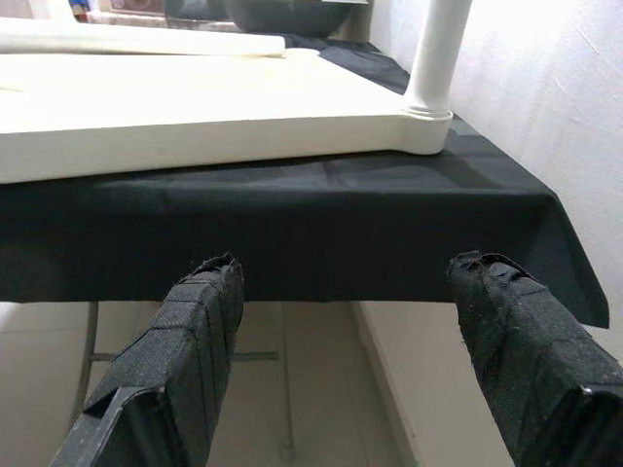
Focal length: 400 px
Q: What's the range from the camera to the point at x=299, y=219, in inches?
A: 11.3 inches
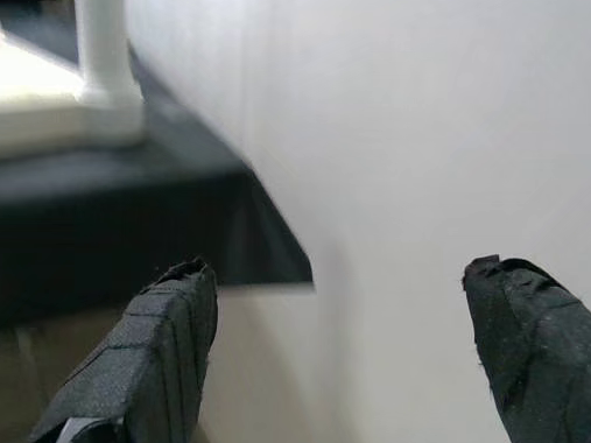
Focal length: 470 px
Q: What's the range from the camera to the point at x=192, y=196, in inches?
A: 14.7 inches
